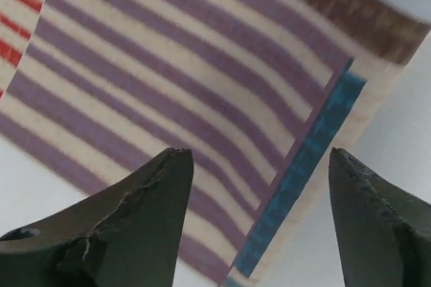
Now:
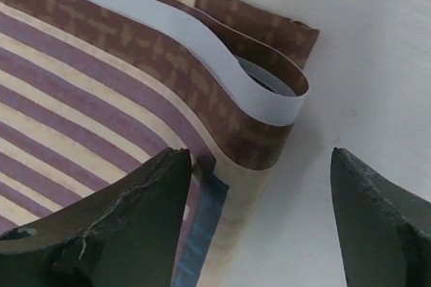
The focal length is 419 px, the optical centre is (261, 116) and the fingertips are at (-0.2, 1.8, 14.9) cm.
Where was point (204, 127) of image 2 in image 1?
[340, 32]
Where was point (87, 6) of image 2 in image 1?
out of view
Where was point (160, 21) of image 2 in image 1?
out of view
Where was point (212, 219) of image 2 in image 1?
[339, 116]
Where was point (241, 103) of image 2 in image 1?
[394, 3]
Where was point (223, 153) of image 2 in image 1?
[365, 50]
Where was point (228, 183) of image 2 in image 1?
[365, 78]
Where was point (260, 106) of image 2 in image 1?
[411, 6]
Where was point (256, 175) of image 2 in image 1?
[392, 74]
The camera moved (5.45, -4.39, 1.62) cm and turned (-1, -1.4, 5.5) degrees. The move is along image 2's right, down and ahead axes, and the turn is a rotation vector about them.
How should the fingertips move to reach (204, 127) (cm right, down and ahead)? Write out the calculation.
Same point in image 1: (340, 32)
Lens distortion: small
Without the rotation = (340, 32) rotated by (1, 1.4, -5.5) degrees = (342, 16)
Shift in x = 342 - 204 = 138 px
Pixels from centre = 342 - 261 = 81 px
Depth = (focal length * move right - pixels from centre * move ahead) / shift = (419 * 5.45 - 81 * 1.62) / 138 = (2283.55 - 131.22) / 138 = 2152.33 / 138 = 15.6 cm
Right of the camera = (x - centre x) * depth / focal length = (204 - 261) * 15.6 / 419 = -2.1 cm
Down from the camera = (y - centre y) * depth / focal length = (127 - 116) * 15.6 / 419 = 0.4 cm
Offset = (right, down, depth) - fingertips = (-2.1, 0.4, 15.6) - (-0.2, 1.8, 14.9) = (-1.9, -1.4, 0.7) cm
Would the fingertips close on that exact spot? no
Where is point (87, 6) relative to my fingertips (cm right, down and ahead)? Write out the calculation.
Same point in image 1: out of view, so can't triangulate
Depth: about 16.6 cm
Right of the camera: about -7.0 cm
Down from the camera: about -4.5 cm
Offset = (right, down, depth) - fingertips = (-7.0, -4.5, 16.6) - (-0.2, 1.8, 14.9) = (-6.8, -6.3, 1.7) cm
Would the fingertips close on that exact spot? no
